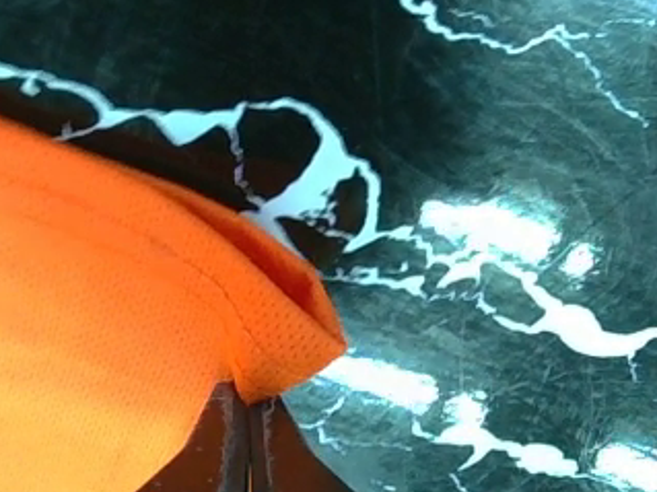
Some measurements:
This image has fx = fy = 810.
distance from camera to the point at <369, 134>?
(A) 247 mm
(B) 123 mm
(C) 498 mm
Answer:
B
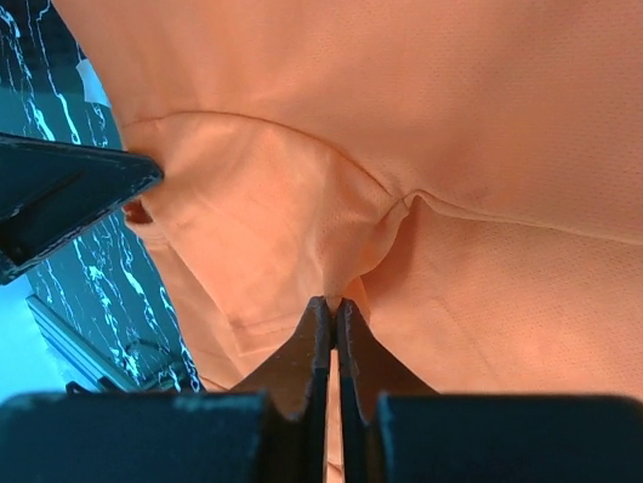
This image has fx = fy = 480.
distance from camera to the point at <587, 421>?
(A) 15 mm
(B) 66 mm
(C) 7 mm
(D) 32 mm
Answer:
D
